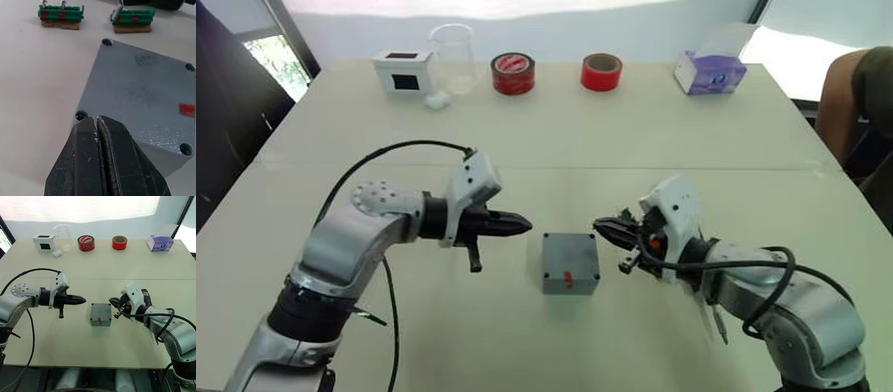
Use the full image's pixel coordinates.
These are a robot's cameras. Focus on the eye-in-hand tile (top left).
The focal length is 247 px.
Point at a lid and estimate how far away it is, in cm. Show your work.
Position in the image: (140, 89)
Opposite edges: (85, 85), (195, 126)
Apparent span = sqrt((195 - 85)**2 + (126 - 85)**2) = 117 px
Physical span ~ 6.9 cm
Distance = focal length * physical span / apparent span = 247 * 6.9 / 117 = 14.6 cm
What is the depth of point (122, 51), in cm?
17.0
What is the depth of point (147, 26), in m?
0.275
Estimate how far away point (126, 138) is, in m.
0.075
